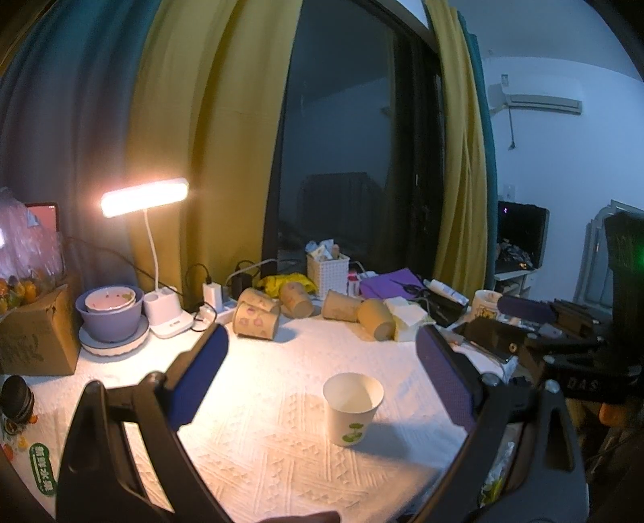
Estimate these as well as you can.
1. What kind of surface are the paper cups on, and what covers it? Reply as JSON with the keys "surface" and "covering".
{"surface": "table", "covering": "white cloth"}
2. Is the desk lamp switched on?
Yes, the desk lamp is lit.
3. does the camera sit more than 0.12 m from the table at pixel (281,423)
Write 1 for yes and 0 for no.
1
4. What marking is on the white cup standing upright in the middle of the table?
A green leaf-like print
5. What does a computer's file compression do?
It encodes a file's data more compactly so that it takes up less storage space.
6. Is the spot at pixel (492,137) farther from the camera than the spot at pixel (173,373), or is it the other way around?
the spot at pixel (492,137)
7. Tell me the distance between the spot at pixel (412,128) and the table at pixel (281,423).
~1.364 m
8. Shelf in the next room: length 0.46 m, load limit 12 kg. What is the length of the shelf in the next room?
The shelf in the next room is 0.46 m long.
